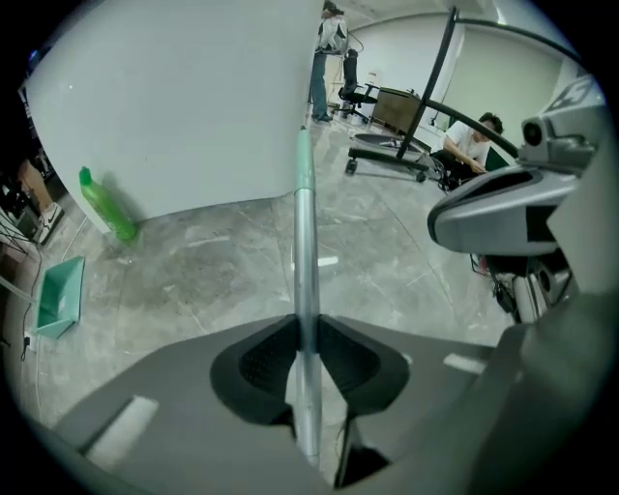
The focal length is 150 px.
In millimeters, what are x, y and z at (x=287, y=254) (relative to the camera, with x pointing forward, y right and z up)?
(302, -44, -16)

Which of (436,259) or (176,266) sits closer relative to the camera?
(176,266)

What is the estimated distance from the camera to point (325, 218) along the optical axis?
1.255 ft

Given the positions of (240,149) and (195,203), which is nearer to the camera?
(240,149)

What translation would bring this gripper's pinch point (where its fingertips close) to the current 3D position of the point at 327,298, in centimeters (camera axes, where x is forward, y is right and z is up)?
(15.1, 2.6, -4.2)

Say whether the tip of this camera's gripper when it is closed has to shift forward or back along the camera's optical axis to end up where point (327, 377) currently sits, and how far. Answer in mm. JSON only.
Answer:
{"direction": "forward", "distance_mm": 73}

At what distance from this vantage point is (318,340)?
98 mm

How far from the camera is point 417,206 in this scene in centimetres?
51.6

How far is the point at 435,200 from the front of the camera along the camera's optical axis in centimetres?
60.0

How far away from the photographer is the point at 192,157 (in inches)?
9.39

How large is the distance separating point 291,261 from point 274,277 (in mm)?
49

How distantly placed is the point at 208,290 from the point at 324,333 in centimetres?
24.5

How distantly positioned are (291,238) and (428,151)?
288.6 centimetres

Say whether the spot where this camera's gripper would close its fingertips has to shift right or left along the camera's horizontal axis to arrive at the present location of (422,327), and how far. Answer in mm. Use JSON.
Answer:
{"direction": "right", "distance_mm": 235}

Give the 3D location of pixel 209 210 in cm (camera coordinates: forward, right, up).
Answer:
(34.3, -26.9, 10.0)

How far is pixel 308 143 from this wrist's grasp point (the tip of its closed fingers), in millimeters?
166

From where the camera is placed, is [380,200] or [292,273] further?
[380,200]

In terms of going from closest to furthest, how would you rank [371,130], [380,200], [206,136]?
[206,136] → [380,200] → [371,130]

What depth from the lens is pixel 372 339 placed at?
0.061 metres

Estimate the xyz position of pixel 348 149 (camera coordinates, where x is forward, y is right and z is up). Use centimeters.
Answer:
(77.5, 24.3, 60.0)

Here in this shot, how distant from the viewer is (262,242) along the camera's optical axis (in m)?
0.311

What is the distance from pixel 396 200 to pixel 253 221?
51.3cm

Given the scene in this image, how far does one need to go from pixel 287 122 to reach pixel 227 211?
10.28 inches

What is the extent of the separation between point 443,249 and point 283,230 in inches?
20.51

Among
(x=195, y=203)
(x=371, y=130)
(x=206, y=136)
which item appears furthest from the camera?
(x=371, y=130)

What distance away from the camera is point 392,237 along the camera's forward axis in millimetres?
380

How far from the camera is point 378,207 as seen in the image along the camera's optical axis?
0.452m
